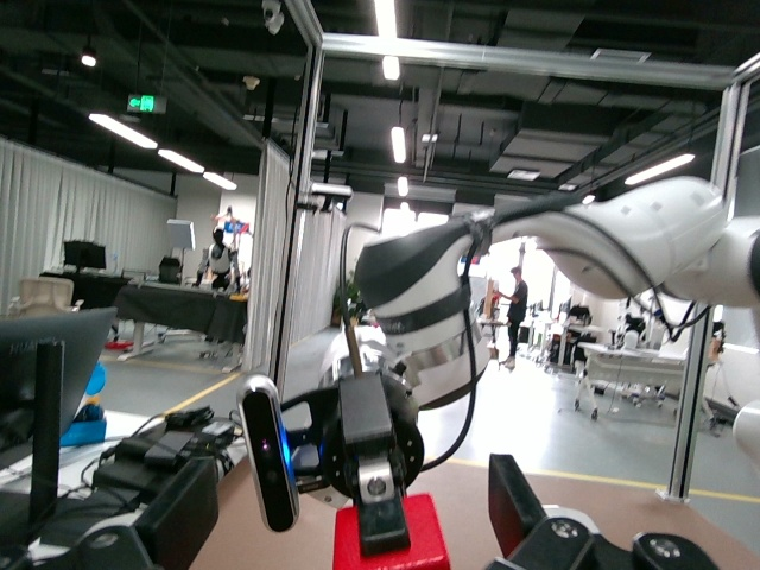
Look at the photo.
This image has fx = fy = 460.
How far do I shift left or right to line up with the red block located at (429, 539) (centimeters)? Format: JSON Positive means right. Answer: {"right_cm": 3.2}
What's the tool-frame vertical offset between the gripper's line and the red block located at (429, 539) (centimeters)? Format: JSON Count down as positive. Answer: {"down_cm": 5.9}
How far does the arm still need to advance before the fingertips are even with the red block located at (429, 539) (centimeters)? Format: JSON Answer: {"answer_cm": 4.5}
